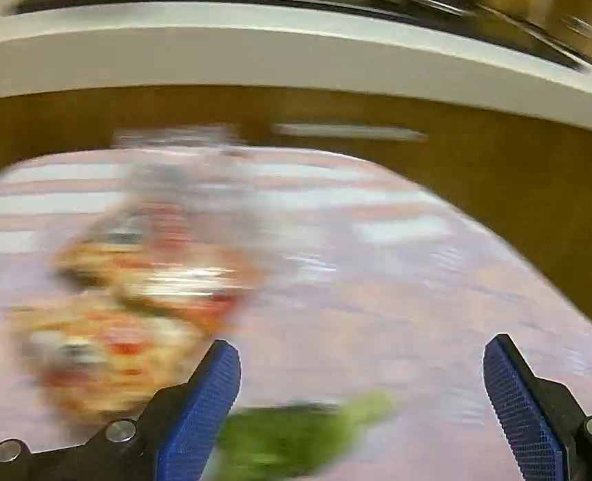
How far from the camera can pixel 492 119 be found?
420mm

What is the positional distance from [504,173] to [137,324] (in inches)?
18.18

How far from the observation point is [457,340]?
24.9 centimetres

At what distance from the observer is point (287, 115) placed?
0.37m

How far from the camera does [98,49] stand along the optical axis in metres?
0.28

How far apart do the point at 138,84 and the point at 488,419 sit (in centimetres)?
34.8

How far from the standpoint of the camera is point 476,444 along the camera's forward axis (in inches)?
7.82

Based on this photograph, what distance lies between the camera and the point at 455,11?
1.694 feet

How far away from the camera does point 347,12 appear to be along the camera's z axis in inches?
14.90

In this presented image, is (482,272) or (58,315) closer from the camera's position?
(58,315)

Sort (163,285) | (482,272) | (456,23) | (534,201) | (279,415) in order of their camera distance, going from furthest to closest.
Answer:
(534,201) > (456,23) > (482,272) > (163,285) > (279,415)

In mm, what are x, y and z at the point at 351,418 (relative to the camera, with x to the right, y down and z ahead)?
(26, 90, 200)

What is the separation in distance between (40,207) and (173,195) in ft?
0.34

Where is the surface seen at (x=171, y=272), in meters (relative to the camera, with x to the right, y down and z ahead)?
(-0.070, 0.017, 0.230)

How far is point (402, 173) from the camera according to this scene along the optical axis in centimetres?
45.2

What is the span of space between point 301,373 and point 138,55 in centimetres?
26.2

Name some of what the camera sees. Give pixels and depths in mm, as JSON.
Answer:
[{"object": "green vegetable scrap", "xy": [288, 442], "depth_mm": 175}, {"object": "colourful snack wrapper", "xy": [137, 318], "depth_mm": 209}]

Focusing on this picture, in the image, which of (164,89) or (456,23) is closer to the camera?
(164,89)
